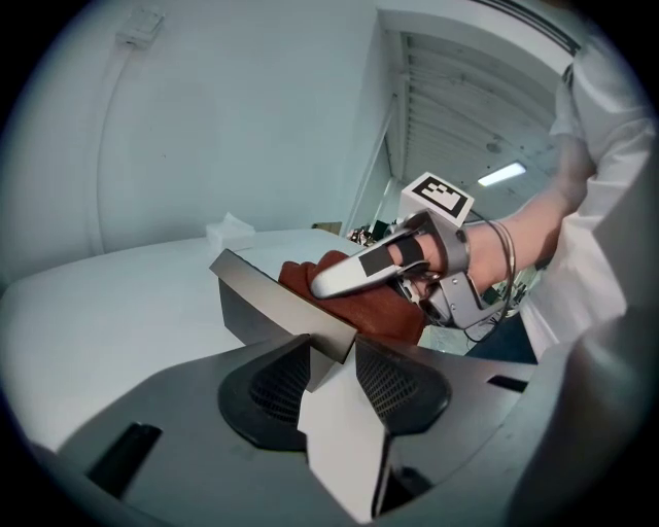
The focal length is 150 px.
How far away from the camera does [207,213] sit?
0.391 metres

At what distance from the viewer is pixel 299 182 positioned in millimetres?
730

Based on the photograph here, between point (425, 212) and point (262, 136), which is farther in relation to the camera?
point (262, 136)

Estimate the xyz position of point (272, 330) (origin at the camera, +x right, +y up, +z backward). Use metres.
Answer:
(-0.057, -0.065, -0.136)

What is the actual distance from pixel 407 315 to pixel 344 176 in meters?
1.294

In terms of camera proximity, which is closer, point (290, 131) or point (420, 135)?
point (290, 131)

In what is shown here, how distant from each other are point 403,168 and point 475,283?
4.679 m

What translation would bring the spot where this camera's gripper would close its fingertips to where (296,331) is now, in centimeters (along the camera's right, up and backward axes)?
(-3.5, 0.1, -0.1)

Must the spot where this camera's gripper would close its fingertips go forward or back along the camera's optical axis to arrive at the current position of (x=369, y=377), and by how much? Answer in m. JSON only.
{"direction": "back", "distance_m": 0.026}

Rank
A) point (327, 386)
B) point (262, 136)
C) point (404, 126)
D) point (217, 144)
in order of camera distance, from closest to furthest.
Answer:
point (327, 386) → point (217, 144) → point (262, 136) → point (404, 126)

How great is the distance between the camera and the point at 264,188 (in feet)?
1.832

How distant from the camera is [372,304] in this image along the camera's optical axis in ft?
0.432

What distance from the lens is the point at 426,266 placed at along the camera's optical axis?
124mm

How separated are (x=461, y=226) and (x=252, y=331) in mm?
225

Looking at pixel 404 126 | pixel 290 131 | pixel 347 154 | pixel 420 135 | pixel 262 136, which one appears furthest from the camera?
pixel 420 135

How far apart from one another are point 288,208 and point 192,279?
62.9cm

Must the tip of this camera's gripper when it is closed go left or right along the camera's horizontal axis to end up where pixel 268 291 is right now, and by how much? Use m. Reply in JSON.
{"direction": "left", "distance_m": 0.058}

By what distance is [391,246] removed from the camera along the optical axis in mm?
128

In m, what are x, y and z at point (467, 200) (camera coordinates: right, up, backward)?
(0.141, 0.065, -0.123)

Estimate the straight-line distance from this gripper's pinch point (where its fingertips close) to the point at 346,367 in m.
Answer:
0.113

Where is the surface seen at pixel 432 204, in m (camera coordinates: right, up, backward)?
(0.091, 0.053, -0.120)

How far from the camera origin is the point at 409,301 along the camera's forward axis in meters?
0.153

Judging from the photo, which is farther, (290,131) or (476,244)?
(290,131)

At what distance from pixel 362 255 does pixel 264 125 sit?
1.959ft

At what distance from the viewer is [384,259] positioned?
12.1cm

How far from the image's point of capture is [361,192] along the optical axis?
1.664m

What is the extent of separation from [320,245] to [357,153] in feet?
3.645
